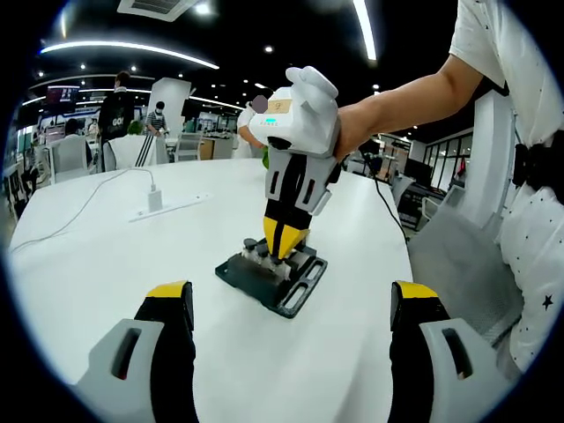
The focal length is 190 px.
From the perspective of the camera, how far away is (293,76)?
0.132m

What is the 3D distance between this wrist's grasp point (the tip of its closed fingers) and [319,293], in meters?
0.168

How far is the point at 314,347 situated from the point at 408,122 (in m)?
0.309

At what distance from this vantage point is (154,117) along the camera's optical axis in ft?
9.535

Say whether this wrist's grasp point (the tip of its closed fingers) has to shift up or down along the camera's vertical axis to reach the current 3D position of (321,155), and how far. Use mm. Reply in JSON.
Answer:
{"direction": "up", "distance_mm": 109}

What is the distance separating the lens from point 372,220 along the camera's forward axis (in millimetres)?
619

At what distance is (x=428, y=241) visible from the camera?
37.4 centimetres

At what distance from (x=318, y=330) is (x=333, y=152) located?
21.4 cm

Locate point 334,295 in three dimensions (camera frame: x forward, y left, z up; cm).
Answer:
(25.7, -7.0, -14.0)

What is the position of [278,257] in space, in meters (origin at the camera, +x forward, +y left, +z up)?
(0.220, 0.012, -0.064)

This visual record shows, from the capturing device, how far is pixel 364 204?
814 mm

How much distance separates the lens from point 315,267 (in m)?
0.322

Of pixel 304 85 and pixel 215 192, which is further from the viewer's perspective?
pixel 215 192

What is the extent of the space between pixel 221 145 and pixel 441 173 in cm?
641.5

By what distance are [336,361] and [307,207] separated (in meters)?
0.183

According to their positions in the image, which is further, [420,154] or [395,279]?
[420,154]

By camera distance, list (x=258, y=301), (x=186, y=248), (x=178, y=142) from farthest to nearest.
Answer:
(x=178, y=142) > (x=186, y=248) > (x=258, y=301)

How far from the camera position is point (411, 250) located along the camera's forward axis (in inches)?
16.85

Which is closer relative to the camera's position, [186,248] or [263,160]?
[186,248]

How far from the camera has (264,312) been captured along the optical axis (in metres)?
0.209

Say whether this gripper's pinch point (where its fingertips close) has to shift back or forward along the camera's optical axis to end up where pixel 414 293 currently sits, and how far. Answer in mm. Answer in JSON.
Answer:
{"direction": "back", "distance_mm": 38}

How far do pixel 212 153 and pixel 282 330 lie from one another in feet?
16.695

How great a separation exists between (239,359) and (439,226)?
511mm

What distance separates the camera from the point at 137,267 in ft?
0.681

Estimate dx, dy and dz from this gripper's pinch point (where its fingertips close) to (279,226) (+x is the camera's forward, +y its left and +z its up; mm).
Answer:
(106, 14, 33)

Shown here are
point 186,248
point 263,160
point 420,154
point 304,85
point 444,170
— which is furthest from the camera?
point 420,154

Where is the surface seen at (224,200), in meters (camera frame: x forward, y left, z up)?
(0.549, 0.198, 0.014)
